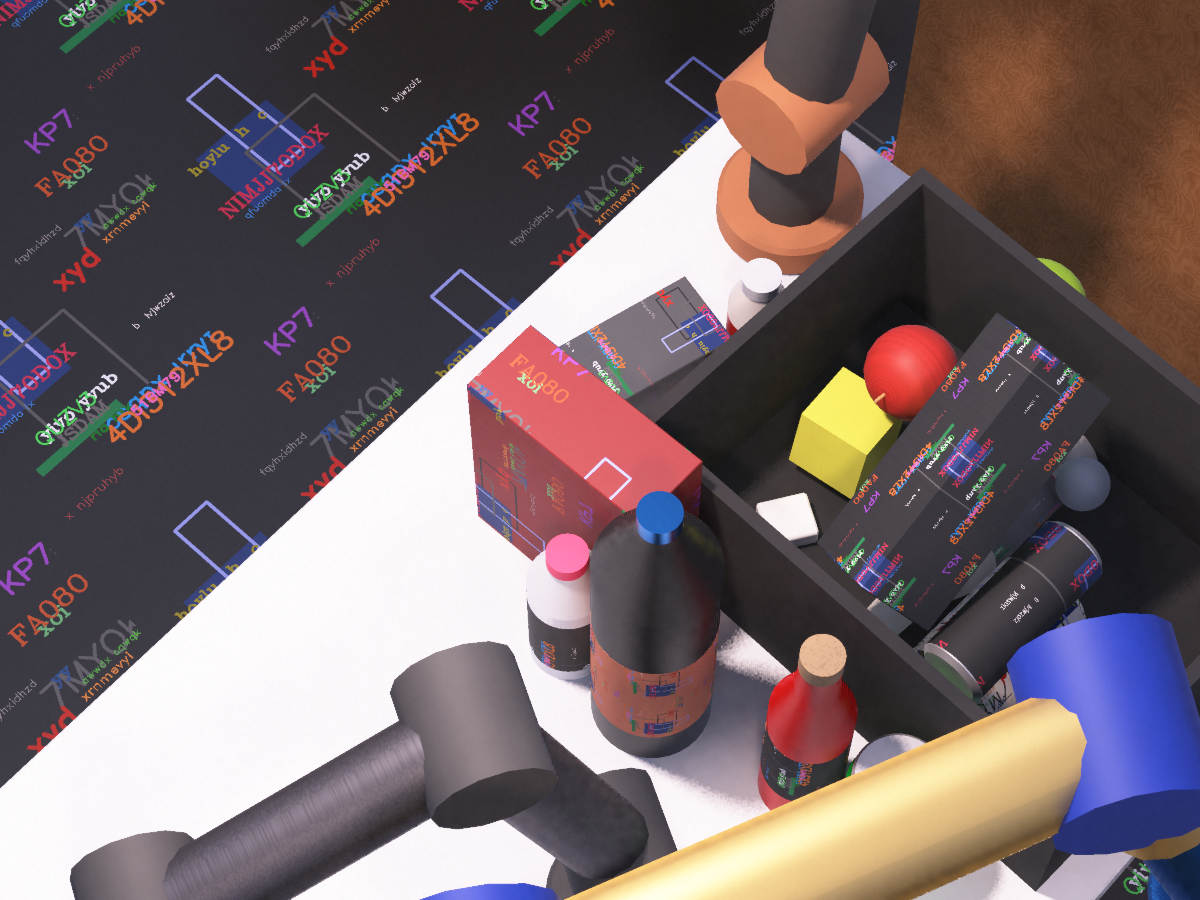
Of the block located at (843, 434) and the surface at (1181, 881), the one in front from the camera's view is the surface at (1181, 881).
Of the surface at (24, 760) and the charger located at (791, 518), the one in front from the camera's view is the charger located at (791, 518).
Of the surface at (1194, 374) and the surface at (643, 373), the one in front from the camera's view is the surface at (643, 373).
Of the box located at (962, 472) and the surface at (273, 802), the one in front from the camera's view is the surface at (273, 802).
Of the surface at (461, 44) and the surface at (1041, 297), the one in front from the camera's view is the surface at (1041, 297).
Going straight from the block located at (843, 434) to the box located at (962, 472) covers 19 centimeters.
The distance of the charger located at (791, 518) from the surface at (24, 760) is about 98 centimeters.
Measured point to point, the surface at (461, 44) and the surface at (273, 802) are 165 centimeters apart.
